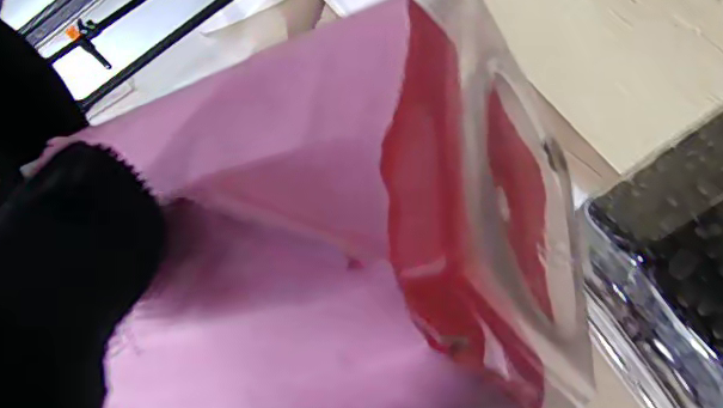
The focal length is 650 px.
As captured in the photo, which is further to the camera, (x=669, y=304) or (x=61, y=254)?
(x=669, y=304)

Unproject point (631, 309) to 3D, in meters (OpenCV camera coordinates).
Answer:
(0.096, 0.037, 0.223)

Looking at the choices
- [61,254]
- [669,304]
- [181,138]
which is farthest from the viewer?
[669,304]

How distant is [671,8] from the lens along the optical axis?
0.35 m

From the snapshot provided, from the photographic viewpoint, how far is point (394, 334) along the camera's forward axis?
0.254 feet

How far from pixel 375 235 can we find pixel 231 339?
0.03 meters

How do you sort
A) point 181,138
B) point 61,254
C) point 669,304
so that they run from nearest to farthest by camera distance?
point 61,254, point 181,138, point 669,304

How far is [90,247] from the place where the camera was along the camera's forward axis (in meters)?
0.07

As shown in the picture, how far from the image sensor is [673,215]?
21.6 cm

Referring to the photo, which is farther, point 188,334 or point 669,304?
point 669,304

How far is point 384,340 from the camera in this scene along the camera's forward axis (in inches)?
3.09

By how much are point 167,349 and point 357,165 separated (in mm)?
36

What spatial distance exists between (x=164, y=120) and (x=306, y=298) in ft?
0.15

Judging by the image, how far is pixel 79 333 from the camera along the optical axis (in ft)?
0.22

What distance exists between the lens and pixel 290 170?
3.39 inches

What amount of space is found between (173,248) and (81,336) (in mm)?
24

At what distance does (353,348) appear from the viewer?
8.1 cm

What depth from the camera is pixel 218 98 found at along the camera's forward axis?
0.10 metres

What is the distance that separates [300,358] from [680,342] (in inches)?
6.54

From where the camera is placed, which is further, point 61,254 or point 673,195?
point 673,195

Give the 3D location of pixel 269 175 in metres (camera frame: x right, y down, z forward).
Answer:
(-0.012, -0.004, 0.087)

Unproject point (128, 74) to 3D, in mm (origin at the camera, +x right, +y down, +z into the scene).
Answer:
(-422, -234, 1246)

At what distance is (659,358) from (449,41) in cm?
17.4
